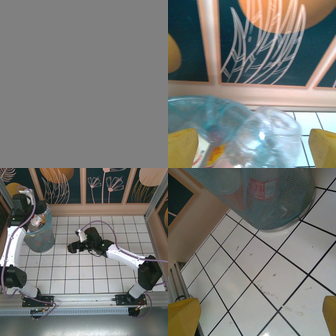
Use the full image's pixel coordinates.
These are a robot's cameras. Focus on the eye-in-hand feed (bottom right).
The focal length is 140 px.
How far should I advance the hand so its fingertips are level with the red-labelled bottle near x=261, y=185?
about 21.2 centimeters
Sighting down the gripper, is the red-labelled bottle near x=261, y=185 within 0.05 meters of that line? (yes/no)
no
